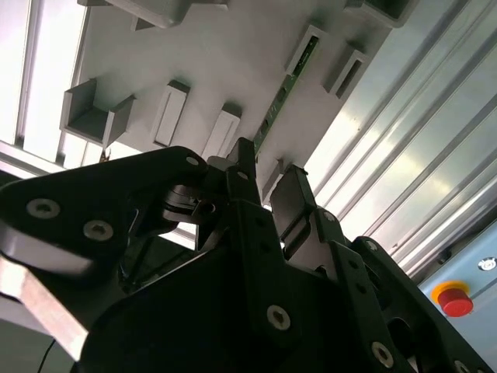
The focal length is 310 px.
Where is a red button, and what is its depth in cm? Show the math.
Pixel: (456, 305)
Edge pixels: (448, 289), (462, 315)
Size in pixels = √((462 - 448)² + (315 - 289)²) = 30 px
True size ≈ 2.9 cm
Distance = focal length × true size / size in pixels = 310 × 2.9 / 30 = 30.0 cm
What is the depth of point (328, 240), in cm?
10.8
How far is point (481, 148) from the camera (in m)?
0.274
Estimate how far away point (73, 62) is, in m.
0.253
